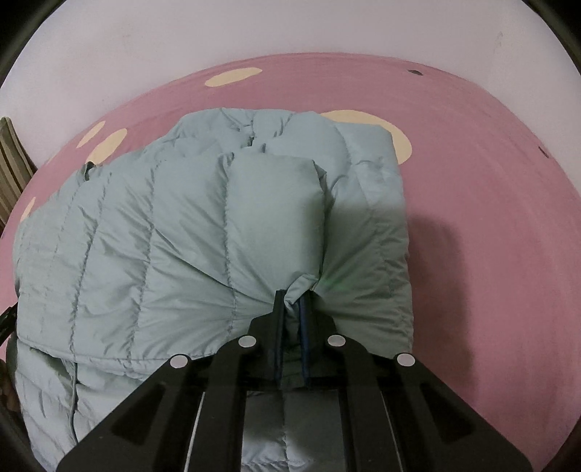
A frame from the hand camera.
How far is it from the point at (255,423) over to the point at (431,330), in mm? 100 millimeters.
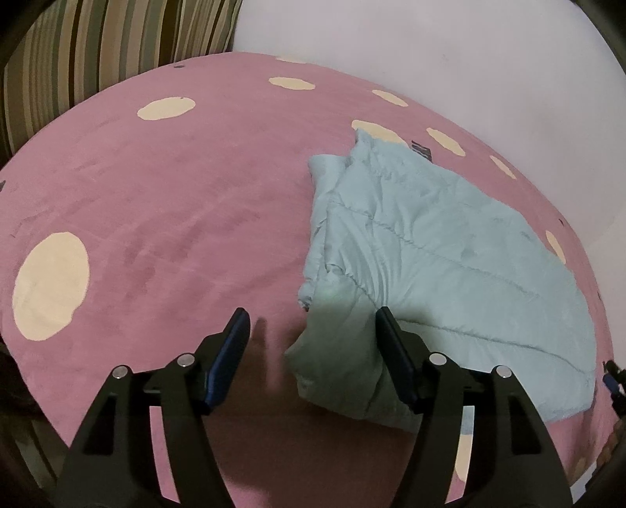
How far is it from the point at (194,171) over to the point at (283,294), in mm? 147 millimeters.
